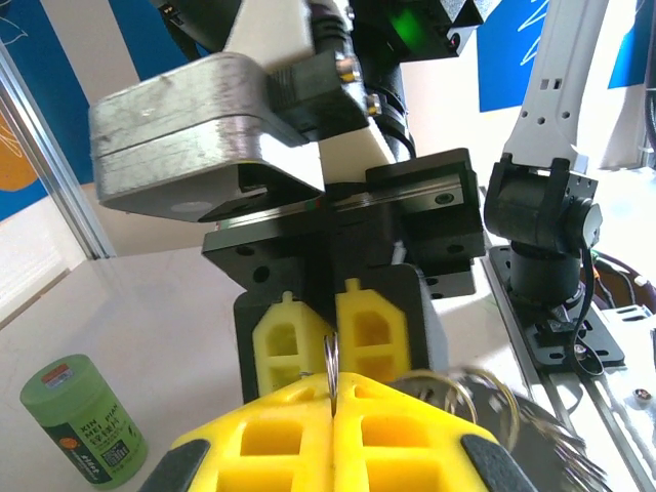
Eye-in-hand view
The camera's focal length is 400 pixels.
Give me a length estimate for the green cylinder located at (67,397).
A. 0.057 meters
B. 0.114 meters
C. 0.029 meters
B. 0.114 meters
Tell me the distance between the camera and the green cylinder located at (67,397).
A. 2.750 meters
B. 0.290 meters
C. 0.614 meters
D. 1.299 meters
B. 0.290 meters
